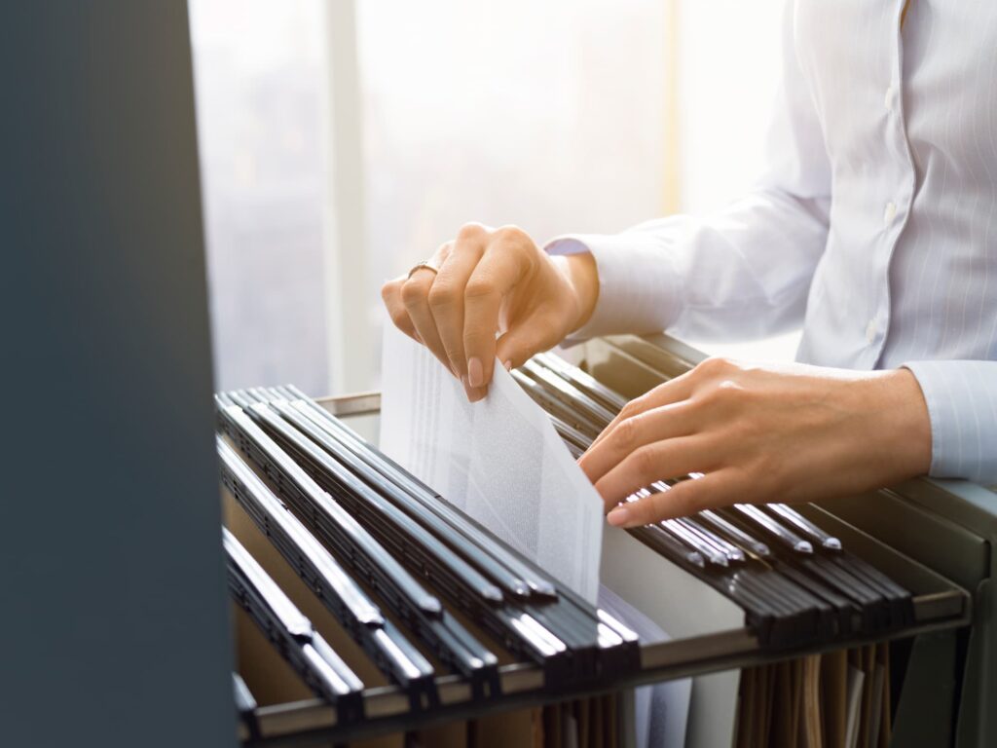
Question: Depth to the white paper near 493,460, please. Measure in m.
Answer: About 0.970 m.

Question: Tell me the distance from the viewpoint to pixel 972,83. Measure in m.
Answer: About 1.145 m.

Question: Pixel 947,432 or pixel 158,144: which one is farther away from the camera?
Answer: Pixel 947,432.

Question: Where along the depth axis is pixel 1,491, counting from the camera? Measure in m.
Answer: About 0.716 m.

